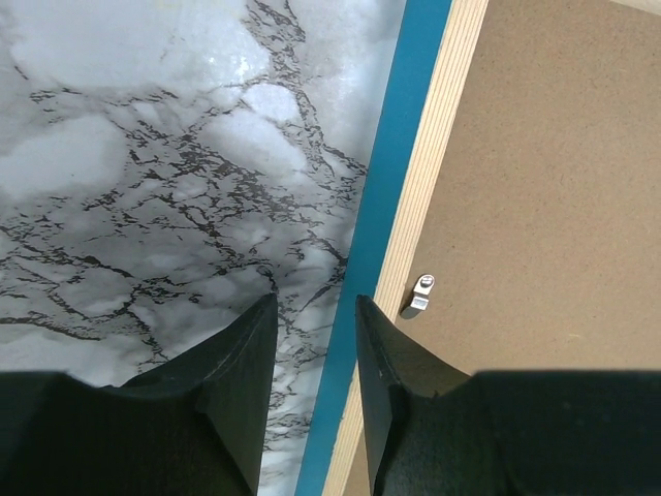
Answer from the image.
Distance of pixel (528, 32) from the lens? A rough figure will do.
6 in

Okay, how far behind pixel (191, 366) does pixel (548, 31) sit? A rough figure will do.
3 in

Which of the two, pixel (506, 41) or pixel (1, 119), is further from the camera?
pixel (506, 41)

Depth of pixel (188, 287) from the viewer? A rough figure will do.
5 in

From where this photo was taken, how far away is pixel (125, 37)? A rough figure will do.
4 in

